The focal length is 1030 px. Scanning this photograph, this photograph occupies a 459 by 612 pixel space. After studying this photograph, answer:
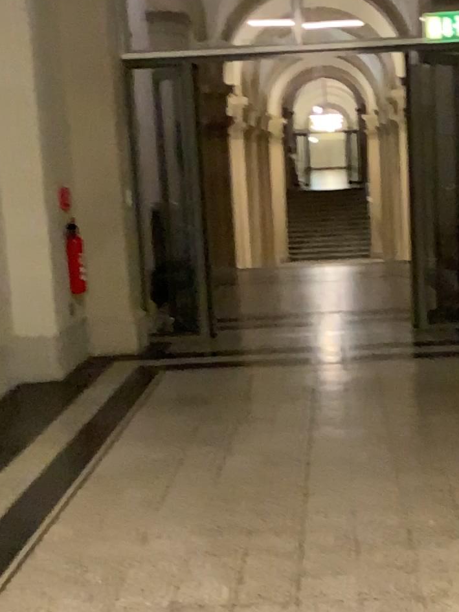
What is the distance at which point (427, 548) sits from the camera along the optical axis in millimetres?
3595

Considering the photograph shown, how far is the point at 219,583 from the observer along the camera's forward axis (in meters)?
3.45

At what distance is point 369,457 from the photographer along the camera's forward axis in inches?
185

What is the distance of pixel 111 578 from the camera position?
11.6 feet

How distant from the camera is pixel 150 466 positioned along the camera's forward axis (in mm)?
4730
